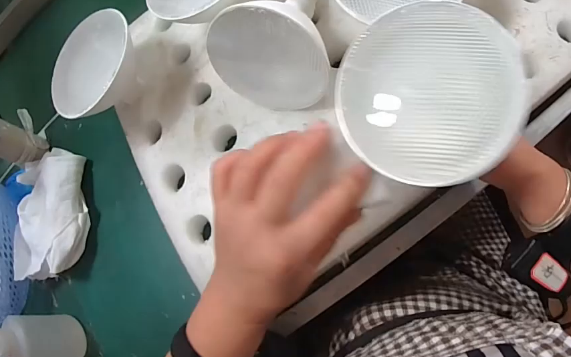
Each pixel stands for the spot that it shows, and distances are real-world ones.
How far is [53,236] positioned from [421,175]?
0.421 m

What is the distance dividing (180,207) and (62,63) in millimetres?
203

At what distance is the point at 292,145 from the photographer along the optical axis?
0.255 meters

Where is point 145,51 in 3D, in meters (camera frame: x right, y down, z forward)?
(-0.172, -0.142, 0.452)

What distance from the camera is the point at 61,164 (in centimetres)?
46.2

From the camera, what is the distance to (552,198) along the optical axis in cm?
26.8

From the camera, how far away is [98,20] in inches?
14.76

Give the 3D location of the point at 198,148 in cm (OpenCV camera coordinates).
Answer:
(-8.9, -2.8, 41.1)

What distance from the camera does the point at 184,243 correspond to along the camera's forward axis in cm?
39.6

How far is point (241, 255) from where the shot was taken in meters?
0.266

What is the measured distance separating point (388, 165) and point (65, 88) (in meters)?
0.334

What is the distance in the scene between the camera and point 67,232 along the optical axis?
1.439 ft

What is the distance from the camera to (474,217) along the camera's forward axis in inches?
21.34

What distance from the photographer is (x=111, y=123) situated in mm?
509

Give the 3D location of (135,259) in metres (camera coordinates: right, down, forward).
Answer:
(-0.178, 0.096, 0.453)
